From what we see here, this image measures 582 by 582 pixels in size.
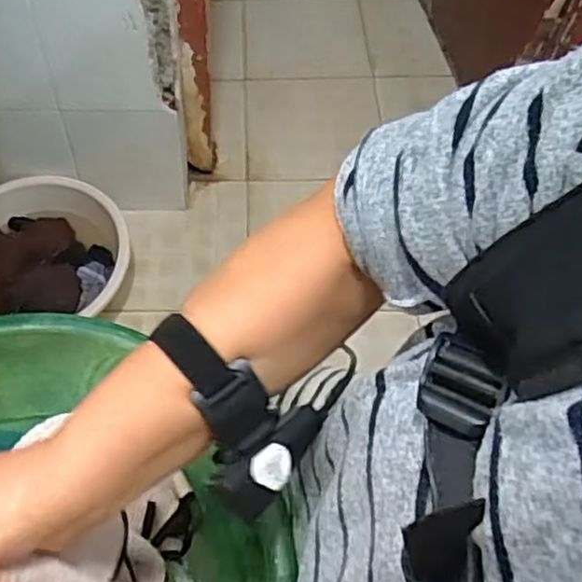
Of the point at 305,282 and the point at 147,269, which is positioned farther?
the point at 147,269

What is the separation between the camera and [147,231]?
1.28m

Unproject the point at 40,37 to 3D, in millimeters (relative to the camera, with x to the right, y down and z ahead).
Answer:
(-376, -379, 908)

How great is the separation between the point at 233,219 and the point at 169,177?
16.7 cm

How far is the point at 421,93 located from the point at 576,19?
48.1cm

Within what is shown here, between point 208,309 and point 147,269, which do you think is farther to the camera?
point 147,269

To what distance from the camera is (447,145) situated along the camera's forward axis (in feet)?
0.98

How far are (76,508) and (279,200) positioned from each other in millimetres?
1038

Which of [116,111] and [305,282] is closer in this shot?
[305,282]

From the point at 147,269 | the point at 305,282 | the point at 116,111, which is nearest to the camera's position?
the point at 305,282

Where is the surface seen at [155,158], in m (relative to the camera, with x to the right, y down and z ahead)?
(-0.256, -0.250, 1.180)

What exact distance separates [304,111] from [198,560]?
1.13 meters

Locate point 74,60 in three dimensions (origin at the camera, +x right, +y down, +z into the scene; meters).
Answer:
(-0.338, -0.359, 0.951)

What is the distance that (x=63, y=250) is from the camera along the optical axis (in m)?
1.21

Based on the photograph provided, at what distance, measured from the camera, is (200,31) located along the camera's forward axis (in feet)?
3.43

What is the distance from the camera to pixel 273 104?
1.49 m

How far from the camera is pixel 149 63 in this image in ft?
3.20

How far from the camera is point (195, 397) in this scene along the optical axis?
1.145ft

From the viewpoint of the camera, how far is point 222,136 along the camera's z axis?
1455 mm

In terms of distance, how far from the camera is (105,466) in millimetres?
337

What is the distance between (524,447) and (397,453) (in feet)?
0.23

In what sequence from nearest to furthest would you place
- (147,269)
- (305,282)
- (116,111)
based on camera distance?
(305,282) → (116,111) → (147,269)

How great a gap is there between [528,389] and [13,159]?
3.642 ft
